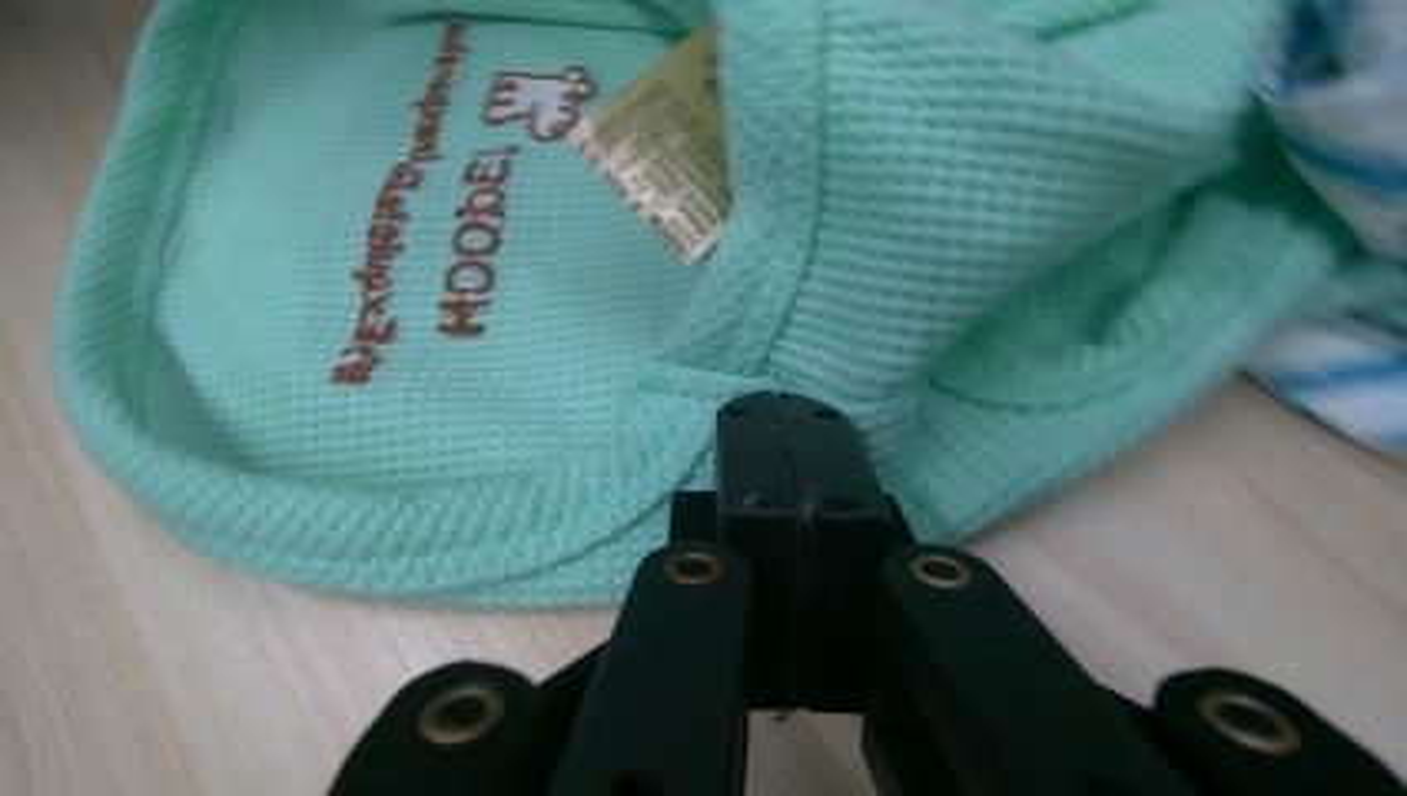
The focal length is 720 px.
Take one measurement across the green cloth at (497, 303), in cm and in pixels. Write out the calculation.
True size ≈ 20.2 cm
Endpoints: (61, 303), (1295, 303)
Size in the image = 1295 - 61 = 1234 px
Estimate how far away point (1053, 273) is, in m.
0.10
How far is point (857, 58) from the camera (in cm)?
7.4
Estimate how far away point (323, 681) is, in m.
0.11
